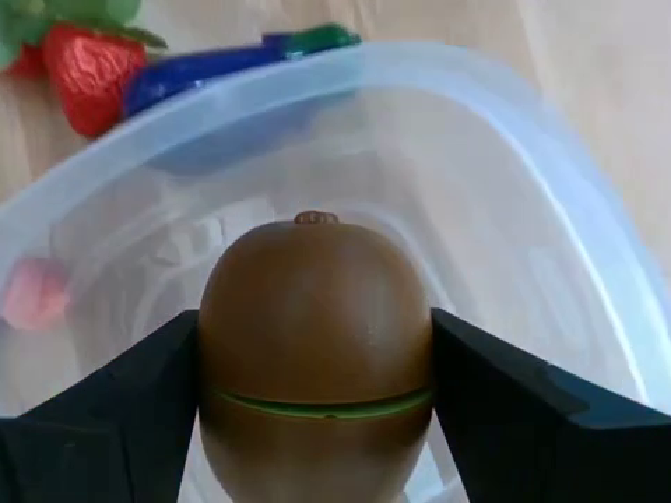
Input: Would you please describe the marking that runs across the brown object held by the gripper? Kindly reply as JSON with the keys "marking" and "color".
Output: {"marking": "horizontal line", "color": "green"}
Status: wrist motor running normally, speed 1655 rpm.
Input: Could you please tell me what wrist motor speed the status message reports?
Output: The reported wrist motor speed is 1655 rpm.
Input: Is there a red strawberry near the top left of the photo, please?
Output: Yes, there is.
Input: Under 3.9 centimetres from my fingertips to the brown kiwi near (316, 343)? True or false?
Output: True.
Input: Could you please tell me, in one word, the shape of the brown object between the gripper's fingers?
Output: Oval
